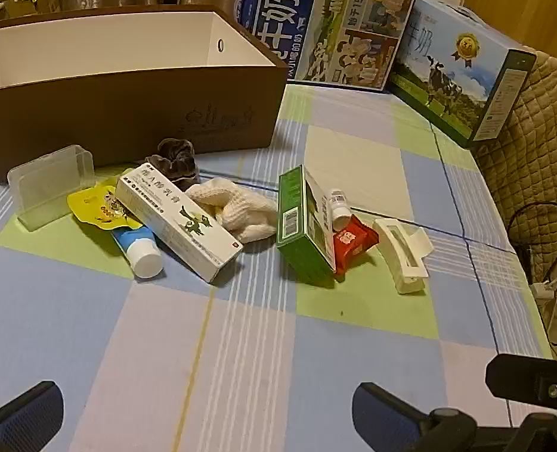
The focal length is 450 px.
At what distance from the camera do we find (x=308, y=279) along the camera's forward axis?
42.1 cm

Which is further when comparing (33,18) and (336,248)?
(33,18)

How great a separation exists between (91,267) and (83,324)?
2.50 inches

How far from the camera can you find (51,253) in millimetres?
370

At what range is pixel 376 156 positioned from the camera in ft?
2.052

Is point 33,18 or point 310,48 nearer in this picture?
point 33,18

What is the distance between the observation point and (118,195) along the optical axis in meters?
0.398

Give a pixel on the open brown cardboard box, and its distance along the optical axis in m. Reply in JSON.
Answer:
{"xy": [123, 97], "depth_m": 0.428}

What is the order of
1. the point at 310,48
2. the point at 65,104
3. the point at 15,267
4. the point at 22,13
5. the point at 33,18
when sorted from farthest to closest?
the point at 22,13 > the point at 310,48 > the point at 33,18 > the point at 65,104 > the point at 15,267

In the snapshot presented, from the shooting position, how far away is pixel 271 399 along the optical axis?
318 millimetres

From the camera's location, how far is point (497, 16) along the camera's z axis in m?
0.754

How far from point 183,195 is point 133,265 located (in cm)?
8.4

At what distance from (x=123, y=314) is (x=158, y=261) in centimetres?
5.5

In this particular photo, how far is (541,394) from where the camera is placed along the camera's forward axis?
0.483 ft

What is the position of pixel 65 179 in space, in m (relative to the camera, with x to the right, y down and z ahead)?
(-0.206, -0.050, 0.400)

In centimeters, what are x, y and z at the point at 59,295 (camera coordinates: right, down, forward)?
(-18.4, 5.6, 33.9)

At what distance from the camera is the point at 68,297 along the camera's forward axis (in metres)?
0.340

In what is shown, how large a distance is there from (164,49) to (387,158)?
1.245 feet
